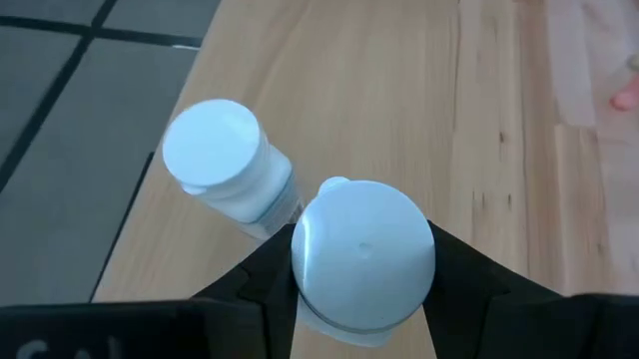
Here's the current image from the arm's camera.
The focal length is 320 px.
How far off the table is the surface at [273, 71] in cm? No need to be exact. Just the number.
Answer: 0
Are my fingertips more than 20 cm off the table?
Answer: nope
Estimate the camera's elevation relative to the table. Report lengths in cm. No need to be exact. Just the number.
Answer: 19
